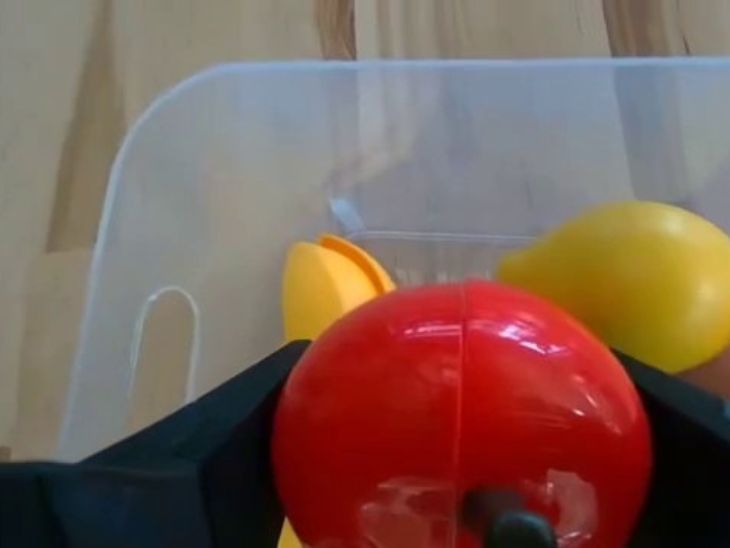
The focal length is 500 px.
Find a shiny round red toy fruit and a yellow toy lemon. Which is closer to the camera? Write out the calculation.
Shiny round red toy fruit: pixel (457, 393), depth ≈ 6.6 cm
Yellow toy lemon: pixel (639, 267), depth ≈ 11.4 cm
Depths: 6.6 < 11.4
Closer: shiny round red toy fruit
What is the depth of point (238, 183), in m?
0.173
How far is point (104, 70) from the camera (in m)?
0.197
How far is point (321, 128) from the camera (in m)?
0.172
